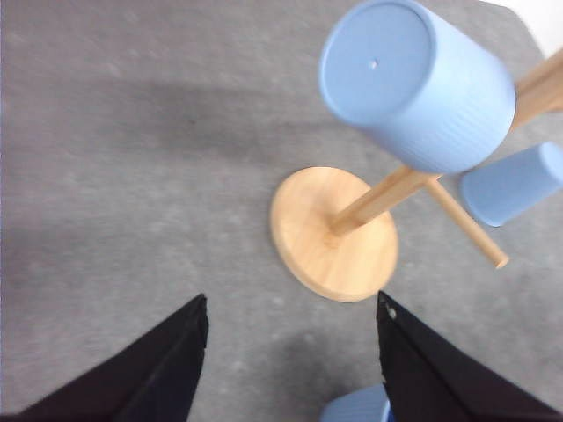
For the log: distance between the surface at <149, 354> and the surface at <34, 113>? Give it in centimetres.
About 34 centimetres.

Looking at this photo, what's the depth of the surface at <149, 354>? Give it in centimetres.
Roughly 9 centimetres.

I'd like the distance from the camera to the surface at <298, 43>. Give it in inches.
Depth: 21 inches.

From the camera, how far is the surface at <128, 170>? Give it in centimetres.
Roughly 37 centimetres.

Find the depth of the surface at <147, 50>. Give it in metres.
The camera is 0.43 metres from the surface at <147, 50>.

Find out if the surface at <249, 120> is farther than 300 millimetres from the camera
Yep

